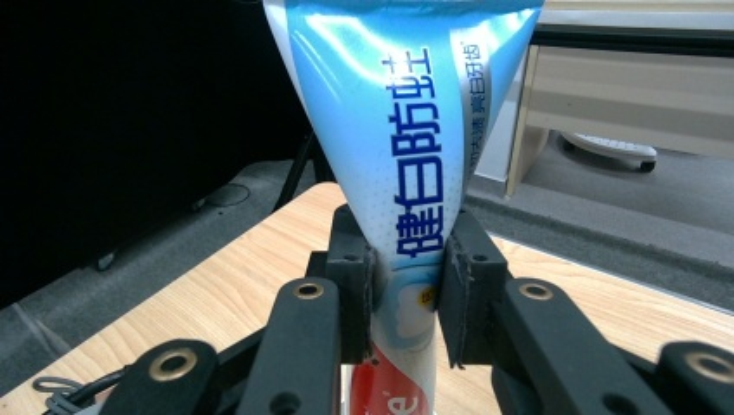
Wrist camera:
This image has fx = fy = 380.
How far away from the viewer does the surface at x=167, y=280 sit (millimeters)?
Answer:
The surface at x=167, y=280 sits about 1345 millimeters away.
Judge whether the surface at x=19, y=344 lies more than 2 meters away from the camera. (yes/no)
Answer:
no
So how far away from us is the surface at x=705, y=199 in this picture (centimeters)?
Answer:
Maybe 146.1 centimeters.
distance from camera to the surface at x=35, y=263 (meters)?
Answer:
That's 1.169 meters.
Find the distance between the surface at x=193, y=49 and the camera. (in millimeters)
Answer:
Around 1301 millimeters.
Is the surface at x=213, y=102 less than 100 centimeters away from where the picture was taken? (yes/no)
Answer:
no
